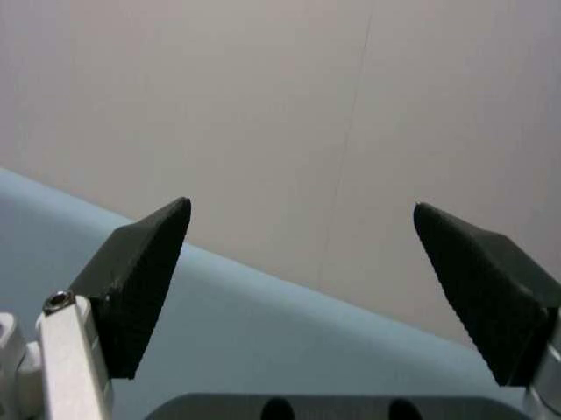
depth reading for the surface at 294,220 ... 0.801 m
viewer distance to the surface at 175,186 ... 0.808 m
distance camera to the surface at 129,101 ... 0.824 m
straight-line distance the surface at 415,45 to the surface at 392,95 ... 0.112 m
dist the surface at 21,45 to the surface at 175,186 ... 0.573 m
